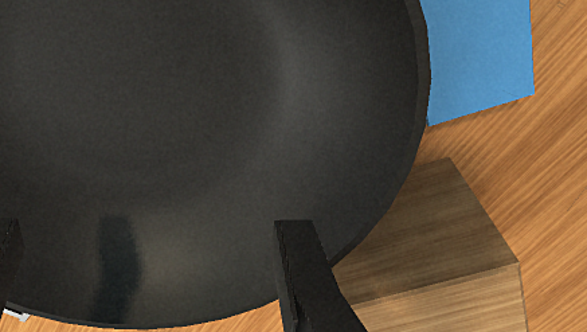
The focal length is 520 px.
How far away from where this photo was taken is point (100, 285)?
0.18 meters

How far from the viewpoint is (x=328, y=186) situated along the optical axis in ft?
0.56

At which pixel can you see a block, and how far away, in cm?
[476,23], 15.1 cm

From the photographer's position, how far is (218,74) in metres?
0.16

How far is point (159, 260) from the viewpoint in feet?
0.62

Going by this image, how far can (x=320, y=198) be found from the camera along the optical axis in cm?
17.4

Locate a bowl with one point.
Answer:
(106,51)

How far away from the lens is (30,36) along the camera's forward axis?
0.14 meters

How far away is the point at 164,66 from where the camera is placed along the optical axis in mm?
158
